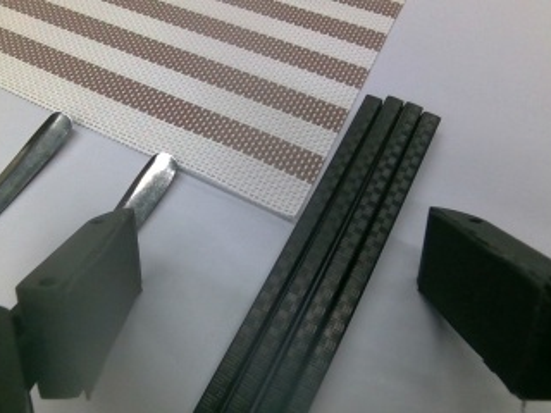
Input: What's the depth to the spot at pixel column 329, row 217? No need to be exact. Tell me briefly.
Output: Depth: 11 cm.
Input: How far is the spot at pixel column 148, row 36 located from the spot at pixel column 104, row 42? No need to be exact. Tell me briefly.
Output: It's about 2 cm.
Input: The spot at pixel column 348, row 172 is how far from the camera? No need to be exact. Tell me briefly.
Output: It's about 11 cm away.
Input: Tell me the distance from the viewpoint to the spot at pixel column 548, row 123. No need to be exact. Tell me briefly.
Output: The depth is 14 cm.
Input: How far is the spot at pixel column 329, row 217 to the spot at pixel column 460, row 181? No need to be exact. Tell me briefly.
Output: About 5 cm, straight-line.
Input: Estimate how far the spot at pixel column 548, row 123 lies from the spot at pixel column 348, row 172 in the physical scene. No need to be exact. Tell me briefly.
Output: Looks like 8 cm.
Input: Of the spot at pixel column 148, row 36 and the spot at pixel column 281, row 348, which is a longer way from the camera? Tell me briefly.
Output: My answer is the spot at pixel column 148, row 36.
